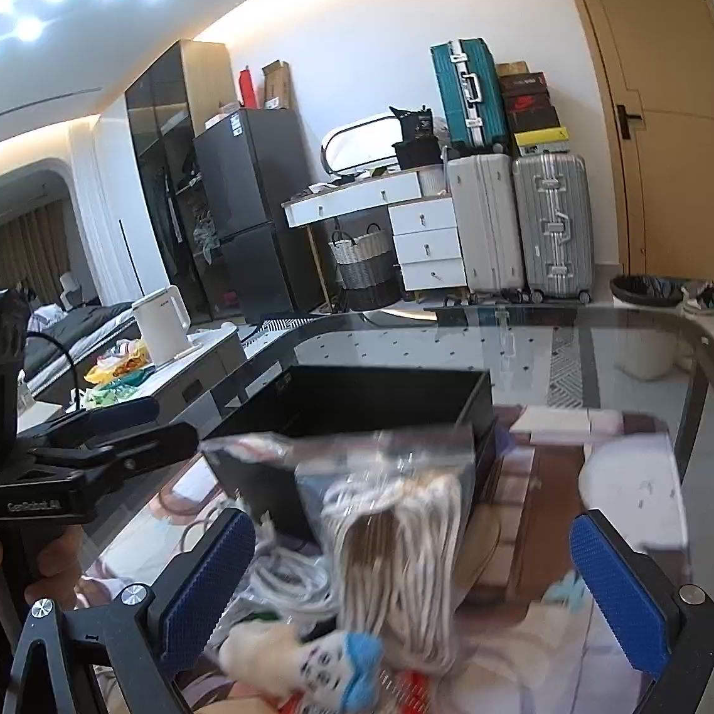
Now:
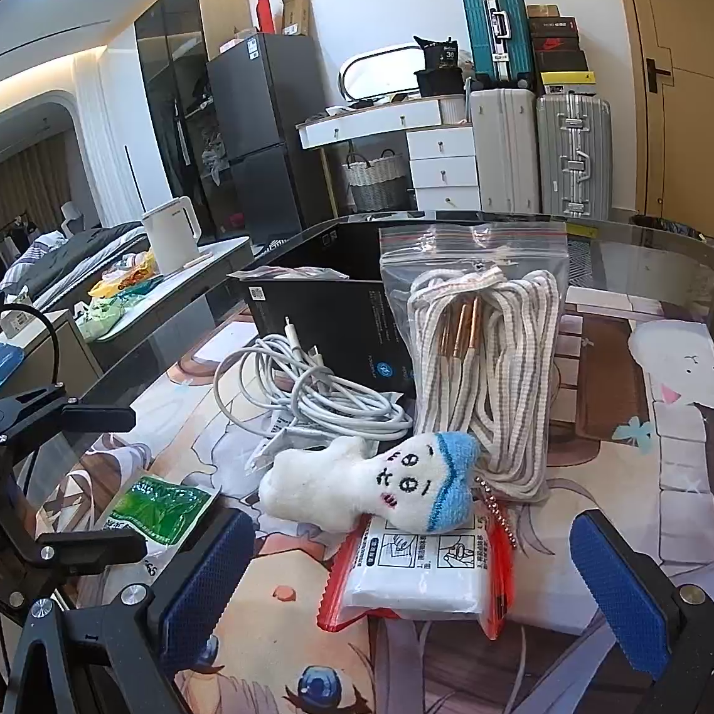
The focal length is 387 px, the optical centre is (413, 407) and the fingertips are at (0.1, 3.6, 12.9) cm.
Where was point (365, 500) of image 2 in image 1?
[295, 682]
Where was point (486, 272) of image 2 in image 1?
[389, 487]
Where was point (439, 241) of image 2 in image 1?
[348, 451]
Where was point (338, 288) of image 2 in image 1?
[276, 471]
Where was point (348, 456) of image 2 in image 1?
[283, 642]
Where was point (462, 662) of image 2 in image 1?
out of view
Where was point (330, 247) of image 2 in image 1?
[286, 392]
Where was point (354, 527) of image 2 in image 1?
[291, 695]
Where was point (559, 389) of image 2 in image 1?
[496, 546]
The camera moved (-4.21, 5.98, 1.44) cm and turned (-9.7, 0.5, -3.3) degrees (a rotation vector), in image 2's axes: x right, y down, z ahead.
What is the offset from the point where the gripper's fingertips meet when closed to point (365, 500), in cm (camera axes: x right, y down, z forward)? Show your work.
In image 1: (295, 682)
Lens distortion: too large to triangulate
Depth ≈ 13.6 cm
Right of the camera = (x - centre x) · depth / focal length = (365 - 413) · 13.6 / 387 = -1.7 cm
Down from the camera = (y - centre y) · depth / focal length = (500 - 407) · 13.6 / 387 = 3.3 cm
From the fingertips = (right, down, depth) - fingertips = (-1.7, 3.3, 13.6) - (0.1, 3.6, 12.9) = (-1.8, -0.3, 0.7) cm
Between the fingers? maybe
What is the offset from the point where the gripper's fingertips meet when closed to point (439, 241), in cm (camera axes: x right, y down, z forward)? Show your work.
In image 1: (348, 451)
Lens distortion: too large to triangulate
Depth ≈ 15.3 cm
Right of the camera ≈ 1.1 cm
Down from the camera ≈ -7.0 cm
From the fingertips = (right, down, depth) - fingertips = (1.1, -7.0, 15.3) - (0.1, 3.6, 12.9) = (1.0, -10.6, 2.4) cm
Between the fingers? no
